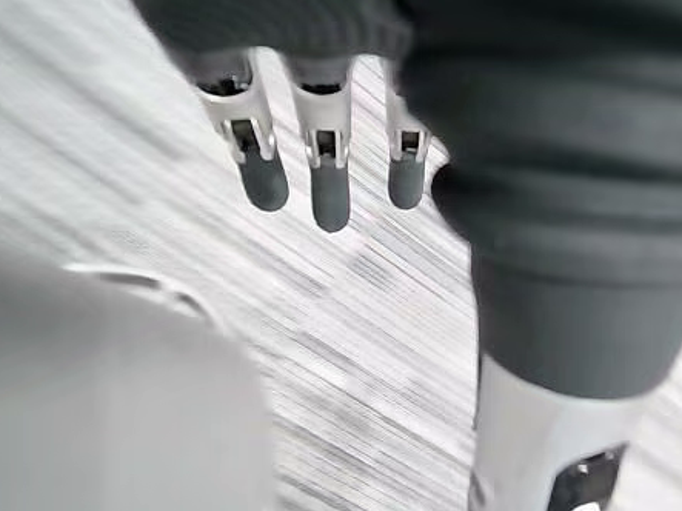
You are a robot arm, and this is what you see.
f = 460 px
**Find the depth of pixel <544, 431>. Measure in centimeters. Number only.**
6.0

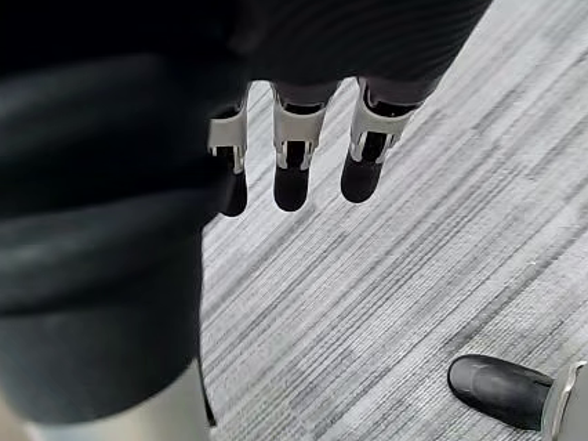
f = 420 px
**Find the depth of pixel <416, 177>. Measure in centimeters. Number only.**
64.5

